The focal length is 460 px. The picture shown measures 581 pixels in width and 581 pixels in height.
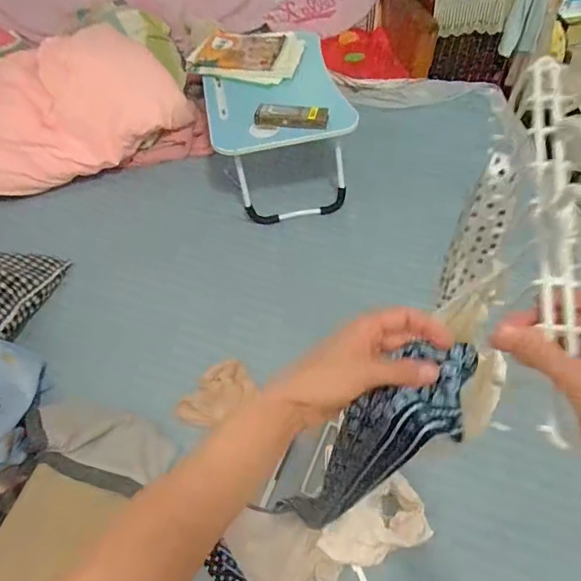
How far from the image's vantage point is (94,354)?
5.075 feet

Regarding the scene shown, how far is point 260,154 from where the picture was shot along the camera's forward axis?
1.280 metres

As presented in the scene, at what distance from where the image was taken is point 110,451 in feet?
3.132

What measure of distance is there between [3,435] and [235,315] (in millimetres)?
761

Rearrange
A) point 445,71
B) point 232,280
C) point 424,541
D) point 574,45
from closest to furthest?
1. point 424,541
2. point 232,280
3. point 445,71
4. point 574,45

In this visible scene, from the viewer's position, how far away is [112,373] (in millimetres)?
1531

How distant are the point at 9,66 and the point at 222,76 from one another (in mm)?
650

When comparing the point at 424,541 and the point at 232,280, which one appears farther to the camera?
the point at 232,280

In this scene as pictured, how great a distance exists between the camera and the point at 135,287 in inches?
61.95

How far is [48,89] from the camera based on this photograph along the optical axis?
141.8 cm

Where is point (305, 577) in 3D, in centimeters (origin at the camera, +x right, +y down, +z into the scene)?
(2.4, 46.7, 75.3)

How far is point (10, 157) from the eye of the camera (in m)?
1.261

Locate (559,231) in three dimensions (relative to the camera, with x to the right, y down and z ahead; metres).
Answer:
(0.201, -0.044, 0.345)

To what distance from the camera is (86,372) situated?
4.988 ft

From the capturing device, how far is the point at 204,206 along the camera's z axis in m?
1.503

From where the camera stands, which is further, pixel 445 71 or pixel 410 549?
pixel 445 71

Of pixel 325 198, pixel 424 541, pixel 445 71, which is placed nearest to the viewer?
pixel 424 541

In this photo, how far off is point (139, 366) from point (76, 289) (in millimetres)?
344

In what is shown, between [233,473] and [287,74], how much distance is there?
1.259 meters

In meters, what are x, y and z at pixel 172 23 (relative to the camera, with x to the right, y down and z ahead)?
(-0.496, -1.123, 1.950)

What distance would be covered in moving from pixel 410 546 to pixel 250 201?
933 mm

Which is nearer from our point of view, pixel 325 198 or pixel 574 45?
pixel 325 198

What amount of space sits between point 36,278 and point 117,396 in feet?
1.696
